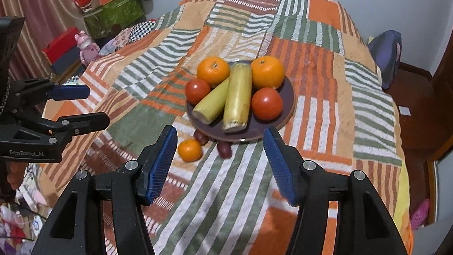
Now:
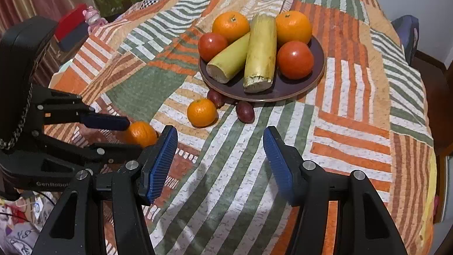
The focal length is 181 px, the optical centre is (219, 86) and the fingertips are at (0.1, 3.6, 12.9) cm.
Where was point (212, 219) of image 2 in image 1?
[201, 231]
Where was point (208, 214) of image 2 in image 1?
[197, 228]
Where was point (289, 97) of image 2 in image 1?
[260, 136]
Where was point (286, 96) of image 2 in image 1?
[257, 137]
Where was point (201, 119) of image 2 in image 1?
[189, 155]
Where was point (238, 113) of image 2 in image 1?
[219, 150]
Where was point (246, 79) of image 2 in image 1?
[224, 124]
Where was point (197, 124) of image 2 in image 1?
[186, 159]
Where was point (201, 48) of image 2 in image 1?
[187, 93]
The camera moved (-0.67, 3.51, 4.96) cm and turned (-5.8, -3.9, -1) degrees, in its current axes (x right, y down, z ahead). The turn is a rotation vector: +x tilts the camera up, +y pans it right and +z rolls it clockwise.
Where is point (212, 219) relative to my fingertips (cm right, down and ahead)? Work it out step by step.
Same point in image 1: (201, 231)
Lens distortion: too large to triangulate
Depth: about 12.6 cm
Right of the camera: about -0.6 cm
Down from the camera: about 11.5 cm
Offset = (right, down, depth) - fingertips = (-0.6, 11.5, 12.6) - (0.1, 3.6, 12.9) = (-0.7, 7.9, -0.3) cm
Between the fingers? no
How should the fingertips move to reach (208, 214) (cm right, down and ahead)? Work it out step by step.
Same point in image 1: (197, 228)
Lens distortion: too large to triangulate
Depth: about 12.9 cm
Right of the camera: about -0.9 cm
Down from the camera: about 11.2 cm
Offset = (right, down, depth) - fingertips = (-0.9, 11.2, 12.9) - (0.1, 3.6, 12.9) = (-1.0, 7.6, 0.0) cm
Between the fingers? no
